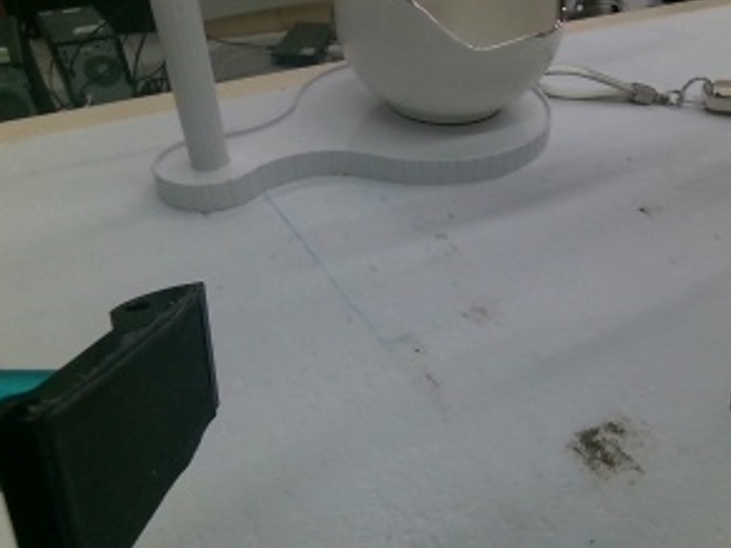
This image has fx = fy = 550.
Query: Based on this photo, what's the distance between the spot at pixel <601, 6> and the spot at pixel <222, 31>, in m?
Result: About 1.624m.
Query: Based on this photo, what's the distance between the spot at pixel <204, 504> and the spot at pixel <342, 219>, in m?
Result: About 0.154m.
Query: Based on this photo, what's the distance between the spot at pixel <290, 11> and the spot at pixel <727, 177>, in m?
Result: About 2.505m.
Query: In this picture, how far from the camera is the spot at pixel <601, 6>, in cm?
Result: Maybe 218.9cm.
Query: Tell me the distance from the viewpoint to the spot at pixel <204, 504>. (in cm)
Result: I'd estimate 17.2cm.
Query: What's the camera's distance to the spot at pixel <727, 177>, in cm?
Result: Maybe 30.9cm.
